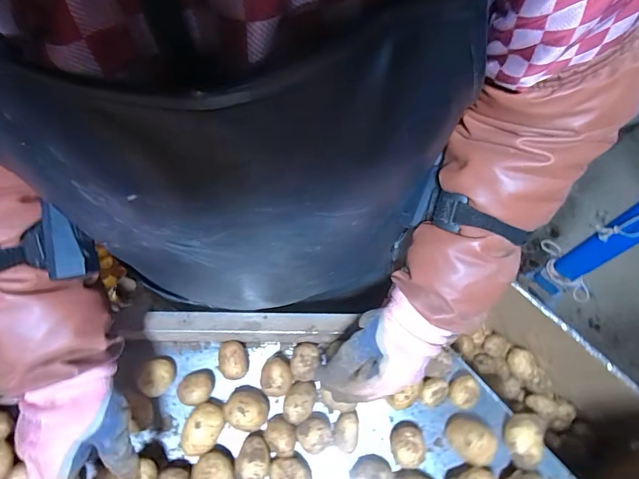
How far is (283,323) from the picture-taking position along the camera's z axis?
48.6 cm

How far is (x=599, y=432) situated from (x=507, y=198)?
60.5 cm

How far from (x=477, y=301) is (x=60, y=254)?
36.5 cm

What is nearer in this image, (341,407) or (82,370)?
(82,370)

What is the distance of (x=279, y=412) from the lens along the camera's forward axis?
490 millimetres

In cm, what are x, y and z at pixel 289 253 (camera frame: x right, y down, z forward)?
(-2.1, 1.0, 28.2)

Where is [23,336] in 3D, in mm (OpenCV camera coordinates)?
(-242, 79, 325)

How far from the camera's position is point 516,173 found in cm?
33.0

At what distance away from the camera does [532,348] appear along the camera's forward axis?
0.699 metres

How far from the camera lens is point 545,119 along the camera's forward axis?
28.9cm

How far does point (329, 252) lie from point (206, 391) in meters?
0.278

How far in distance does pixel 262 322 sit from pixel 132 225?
0.896 feet

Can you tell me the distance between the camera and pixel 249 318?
0.488 metres

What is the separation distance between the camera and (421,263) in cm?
37.4

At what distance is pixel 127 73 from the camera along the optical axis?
5.98 inches

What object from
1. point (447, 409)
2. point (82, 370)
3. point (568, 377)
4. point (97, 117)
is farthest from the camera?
point (568, 377)

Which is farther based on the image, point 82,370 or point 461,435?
point 461,435

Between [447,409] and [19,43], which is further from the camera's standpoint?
[447,409]

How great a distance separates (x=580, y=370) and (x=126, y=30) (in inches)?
31.73

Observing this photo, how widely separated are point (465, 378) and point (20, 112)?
0.494 m

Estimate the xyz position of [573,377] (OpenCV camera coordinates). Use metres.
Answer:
(0.448, 0.243, 0.701)

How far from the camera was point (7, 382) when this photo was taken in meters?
0.324

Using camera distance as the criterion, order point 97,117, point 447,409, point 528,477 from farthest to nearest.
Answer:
1. point 447,409
2. point 528,477
3. point 97,117
